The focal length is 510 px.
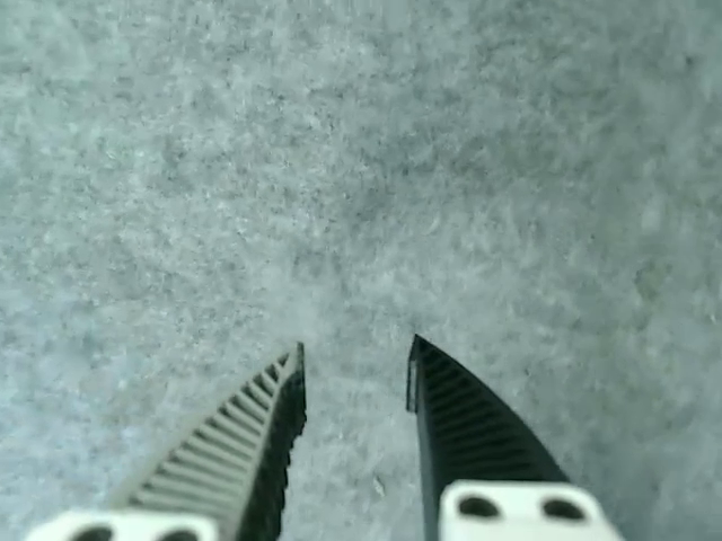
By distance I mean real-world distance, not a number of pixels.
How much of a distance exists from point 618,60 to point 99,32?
0.179 m

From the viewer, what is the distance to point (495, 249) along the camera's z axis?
191 millimetres

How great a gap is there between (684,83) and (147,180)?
19.4cm

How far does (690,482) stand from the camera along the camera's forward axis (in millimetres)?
213

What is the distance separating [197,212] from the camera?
18.7 cm

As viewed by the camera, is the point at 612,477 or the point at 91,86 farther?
the point at 612,477

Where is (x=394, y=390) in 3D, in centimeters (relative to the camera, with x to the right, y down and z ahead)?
(1.4, 4.8, 20.2)

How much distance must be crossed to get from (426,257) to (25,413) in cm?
17.1

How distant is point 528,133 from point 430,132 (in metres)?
0.035

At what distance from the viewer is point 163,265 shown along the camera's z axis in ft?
0.626

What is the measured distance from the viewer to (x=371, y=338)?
198 mm

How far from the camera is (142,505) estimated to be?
7.7 cm

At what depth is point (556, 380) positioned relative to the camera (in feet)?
0.665

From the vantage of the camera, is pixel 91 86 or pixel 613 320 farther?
pixel 613 320

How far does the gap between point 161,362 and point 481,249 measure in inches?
5.13

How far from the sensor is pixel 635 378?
0.203m

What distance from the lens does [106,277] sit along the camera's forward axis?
0.192 meters

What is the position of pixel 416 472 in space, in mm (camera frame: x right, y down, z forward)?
(24, 83, 210)

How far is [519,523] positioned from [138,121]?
0.564 feet

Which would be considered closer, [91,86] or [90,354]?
[91,86]

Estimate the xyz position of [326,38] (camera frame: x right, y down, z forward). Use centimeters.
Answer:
(-1.1, -8.0, 17.5)
